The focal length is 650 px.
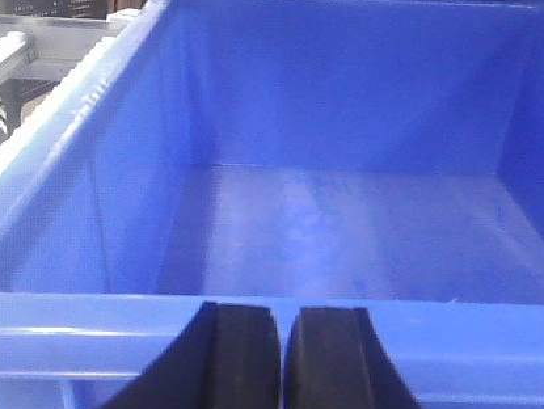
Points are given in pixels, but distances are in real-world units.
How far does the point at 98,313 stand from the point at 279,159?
0.47 metres

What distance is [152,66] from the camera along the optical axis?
0.44m

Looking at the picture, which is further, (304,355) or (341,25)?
(341,25)

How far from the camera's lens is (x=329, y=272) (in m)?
0.49

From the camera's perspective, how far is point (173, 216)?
0.55m

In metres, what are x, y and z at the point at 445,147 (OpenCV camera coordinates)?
(0.168, -0.056, 0.632)

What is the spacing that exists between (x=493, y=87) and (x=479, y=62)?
2.8cm

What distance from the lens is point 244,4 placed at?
573 mm

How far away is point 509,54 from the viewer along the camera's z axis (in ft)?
1.94

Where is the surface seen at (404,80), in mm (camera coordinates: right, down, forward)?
(122, -115, 602)

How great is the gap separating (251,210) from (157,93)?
0.479ft

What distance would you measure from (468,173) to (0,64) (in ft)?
2.24

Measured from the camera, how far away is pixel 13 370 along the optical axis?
6.79 inches

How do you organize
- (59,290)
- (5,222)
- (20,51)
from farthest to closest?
1. (20,51)
2. (59,290)
3. (5,222)

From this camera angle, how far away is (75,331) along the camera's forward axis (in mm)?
169

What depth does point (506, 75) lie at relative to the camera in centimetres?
59.9

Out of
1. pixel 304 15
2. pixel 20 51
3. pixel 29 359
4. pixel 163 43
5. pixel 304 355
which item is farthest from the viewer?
pixel 20 51

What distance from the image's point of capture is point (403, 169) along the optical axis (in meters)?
0.64

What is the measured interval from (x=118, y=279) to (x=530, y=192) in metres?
0.38

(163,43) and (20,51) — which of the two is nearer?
(163,43)

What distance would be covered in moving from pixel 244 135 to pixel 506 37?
25.4 cm

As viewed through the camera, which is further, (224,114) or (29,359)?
(224,114)

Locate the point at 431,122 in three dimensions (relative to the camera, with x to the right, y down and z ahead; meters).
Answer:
(0.152, -0.078, 0.620)
